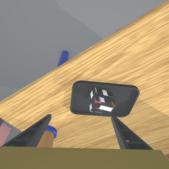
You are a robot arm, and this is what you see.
What is the depth value of the tray at (119, 92)? In cm, please.
43 centimeters

how far is the tray at (119, 92) from the point at (20, 87) in real life
In cm, please.
144 centimeters

In this picture, how far from the camera is the box at (101, 102)? In cm, please.
36 centimeters

What depth does the camera see the point at (116, 21) at? In cm, please.
114 centimeters

In the actual world, the box at (101, 102) is how far from the point at (116, 21)? In cm, please.
105 centimeters

Which is the more distant of the point at (38, 55) and the point at (168, 106)?
The point at (38, 55)

